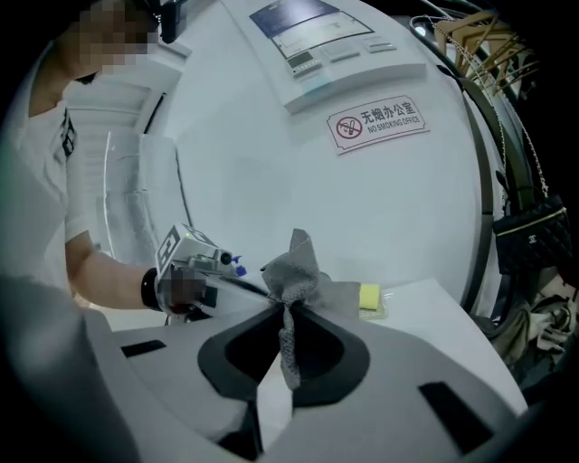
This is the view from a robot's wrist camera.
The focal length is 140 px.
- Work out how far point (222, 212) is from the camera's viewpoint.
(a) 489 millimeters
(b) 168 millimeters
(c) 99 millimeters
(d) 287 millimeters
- (a) 489 millimeters
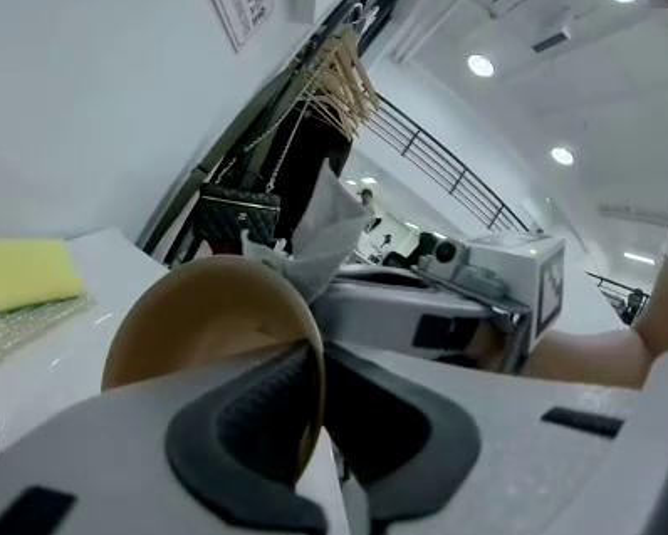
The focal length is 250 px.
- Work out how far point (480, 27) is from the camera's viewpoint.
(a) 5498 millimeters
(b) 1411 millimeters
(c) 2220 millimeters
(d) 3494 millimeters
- (d) 3494 millimeters
